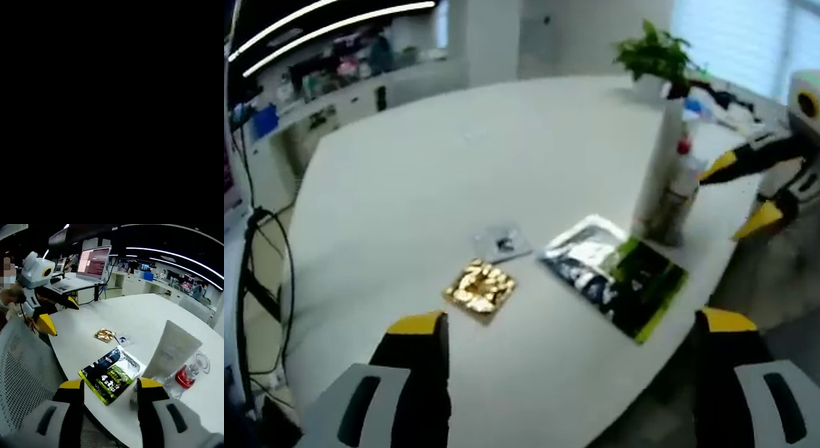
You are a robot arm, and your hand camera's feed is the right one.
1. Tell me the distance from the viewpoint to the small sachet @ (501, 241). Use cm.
31.6 cm
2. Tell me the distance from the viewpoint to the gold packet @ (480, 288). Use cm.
26.5 cm
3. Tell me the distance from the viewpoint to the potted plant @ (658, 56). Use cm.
77.1 cm
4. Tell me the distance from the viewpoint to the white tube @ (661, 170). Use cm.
23.3 cm
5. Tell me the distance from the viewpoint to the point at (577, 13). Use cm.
209.7 cm
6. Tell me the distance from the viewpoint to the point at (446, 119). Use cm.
69.9 cm
